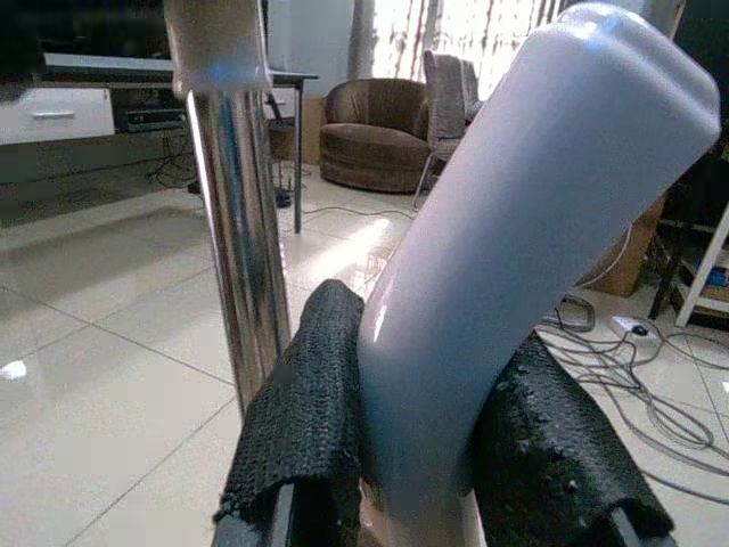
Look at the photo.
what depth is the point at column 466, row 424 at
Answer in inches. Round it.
Approximately 3 in
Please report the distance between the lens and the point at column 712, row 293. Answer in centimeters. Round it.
Approximately 144 cm
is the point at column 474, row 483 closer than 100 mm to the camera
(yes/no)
Yes
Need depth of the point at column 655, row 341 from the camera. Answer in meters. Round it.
Approximately 1.37 m
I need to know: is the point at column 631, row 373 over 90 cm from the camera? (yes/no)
Yes
